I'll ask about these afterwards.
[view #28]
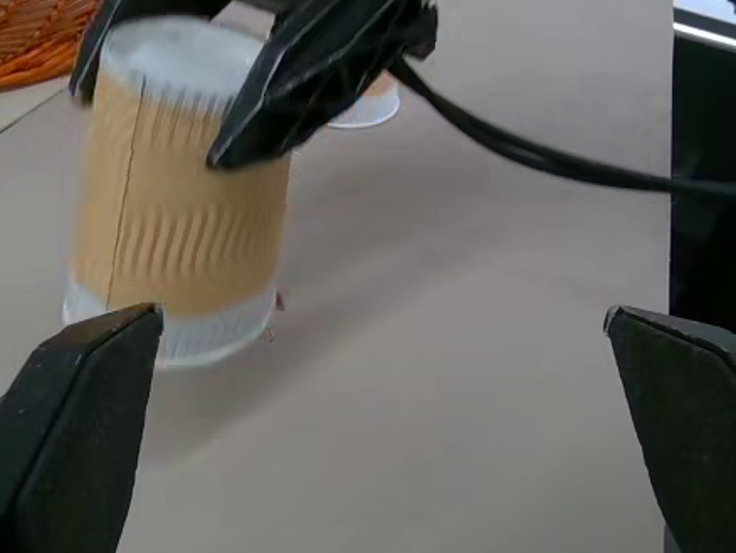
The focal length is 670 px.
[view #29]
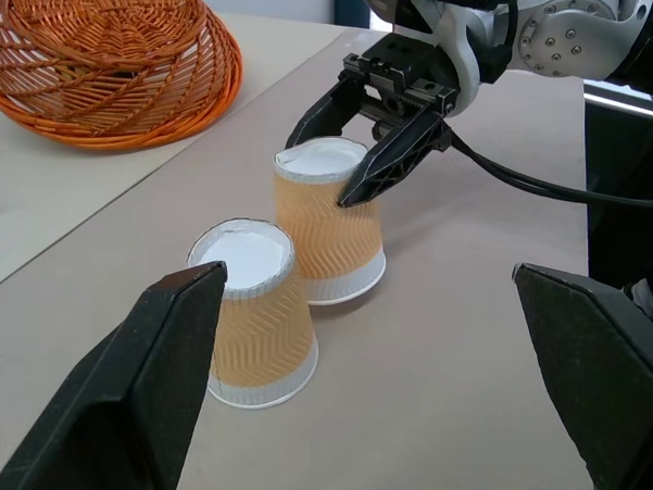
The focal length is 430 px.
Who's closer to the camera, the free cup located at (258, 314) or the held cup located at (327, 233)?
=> the free cup
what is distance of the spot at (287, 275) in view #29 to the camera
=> 20.1cm
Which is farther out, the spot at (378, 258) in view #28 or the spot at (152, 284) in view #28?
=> the spot at (378, 258) in view #28
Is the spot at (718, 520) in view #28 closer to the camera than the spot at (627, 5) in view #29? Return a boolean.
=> true
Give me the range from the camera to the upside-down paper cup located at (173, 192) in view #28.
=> 17.5cm
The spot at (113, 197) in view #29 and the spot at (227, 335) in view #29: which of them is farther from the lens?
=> the spot at (113, 197) in view #29
